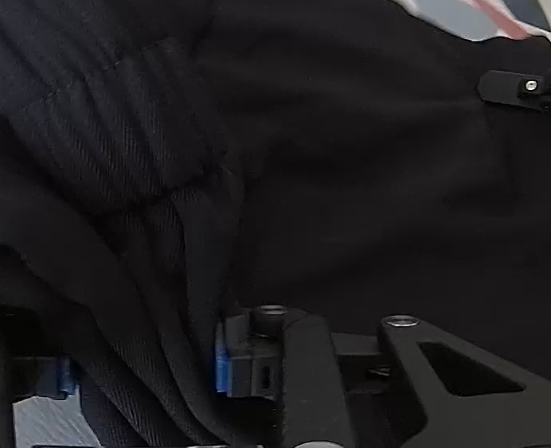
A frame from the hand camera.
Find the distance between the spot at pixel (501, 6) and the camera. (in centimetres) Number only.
51.4
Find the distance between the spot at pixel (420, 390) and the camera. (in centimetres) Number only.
8.1
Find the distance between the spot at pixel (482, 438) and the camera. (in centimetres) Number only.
6.9
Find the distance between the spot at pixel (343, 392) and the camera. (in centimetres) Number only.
8.1
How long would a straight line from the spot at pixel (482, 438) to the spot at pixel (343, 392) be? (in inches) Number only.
0.8
